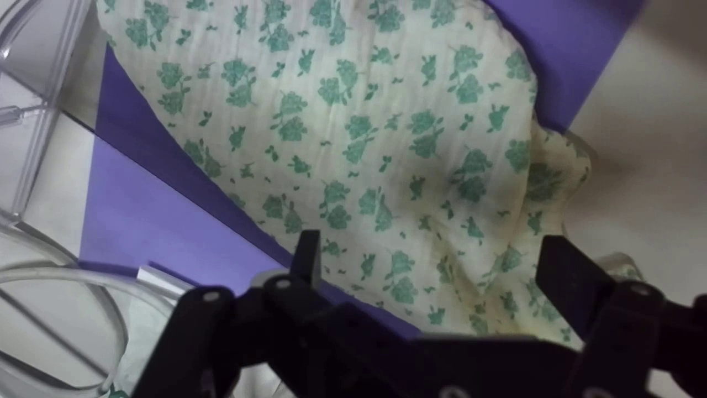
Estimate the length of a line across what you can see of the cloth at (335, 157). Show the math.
True span ≈ 22.3 cm
Edges: (182, 146), (587, 176)
Span in pixels = sqrt((587 - 182)^2 + (176 - 146)^2) = 406 px
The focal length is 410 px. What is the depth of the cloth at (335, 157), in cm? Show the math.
Distance from the camera = focal length * true span / span in pixels = 410 * 22.3 / 406 = 22.5 cm
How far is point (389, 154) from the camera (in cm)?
21.4
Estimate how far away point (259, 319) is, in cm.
11.1
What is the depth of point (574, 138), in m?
0.220
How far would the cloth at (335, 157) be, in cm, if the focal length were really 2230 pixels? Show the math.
Distance from the camera = focal length * true span / span in pixels = 2230 * 22.3 / 406 = 122.5 cm
